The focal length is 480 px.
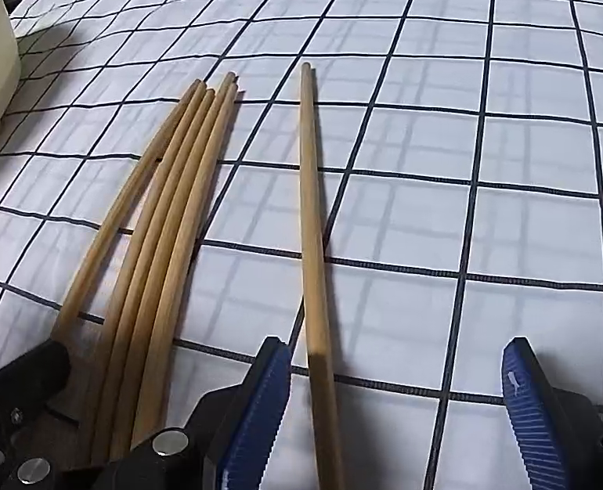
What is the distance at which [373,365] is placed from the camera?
0.437 ft

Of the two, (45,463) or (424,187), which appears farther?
(424,187)

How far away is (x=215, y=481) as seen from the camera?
7.3 cm

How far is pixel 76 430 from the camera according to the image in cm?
14.4

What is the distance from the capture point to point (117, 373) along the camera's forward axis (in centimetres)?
15.0

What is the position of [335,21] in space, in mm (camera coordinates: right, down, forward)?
(15, -124, 247)

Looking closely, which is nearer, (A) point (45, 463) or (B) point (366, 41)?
(A) point (45, 463)

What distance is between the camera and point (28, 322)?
0.175m

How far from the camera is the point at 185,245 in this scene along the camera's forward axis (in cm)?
17.1

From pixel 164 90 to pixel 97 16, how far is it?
184 millimetres

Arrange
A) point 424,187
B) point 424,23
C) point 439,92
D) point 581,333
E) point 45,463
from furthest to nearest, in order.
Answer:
point 424,23, point 439,92, point 424,187, point 581,333, point 45,463

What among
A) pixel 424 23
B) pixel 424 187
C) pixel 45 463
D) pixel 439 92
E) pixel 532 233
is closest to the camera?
pixel 45 463

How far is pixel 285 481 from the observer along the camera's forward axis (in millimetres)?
120

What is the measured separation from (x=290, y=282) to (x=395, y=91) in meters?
0.100

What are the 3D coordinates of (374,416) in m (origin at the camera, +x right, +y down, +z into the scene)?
(0.019, 0.047, 0.125)

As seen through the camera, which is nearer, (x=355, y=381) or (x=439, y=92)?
(x=355, y=381)

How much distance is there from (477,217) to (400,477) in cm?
8.8

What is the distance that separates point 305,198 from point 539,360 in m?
0.096

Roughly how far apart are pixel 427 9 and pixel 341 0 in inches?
2.13

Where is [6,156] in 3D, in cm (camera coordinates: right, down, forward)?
(-18.6, -5.2, 25.5)

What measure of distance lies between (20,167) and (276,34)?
0.542 ft

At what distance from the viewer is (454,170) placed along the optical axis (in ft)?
0.546

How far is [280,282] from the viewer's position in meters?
0.157
